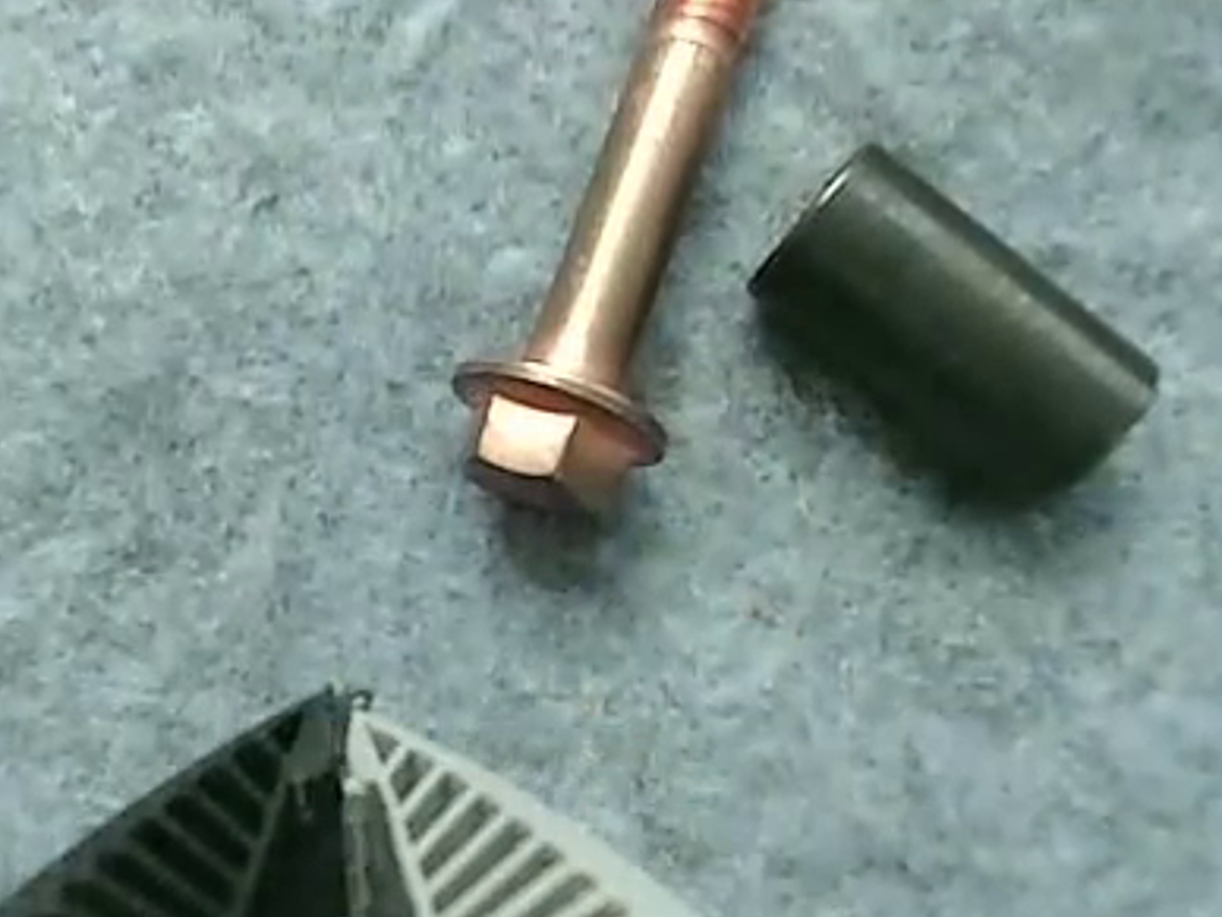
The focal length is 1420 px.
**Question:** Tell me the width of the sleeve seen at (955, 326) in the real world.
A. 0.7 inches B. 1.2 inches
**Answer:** A. 0.7 inches

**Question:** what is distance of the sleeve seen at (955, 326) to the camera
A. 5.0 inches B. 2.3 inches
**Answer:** A. 5.0 inches

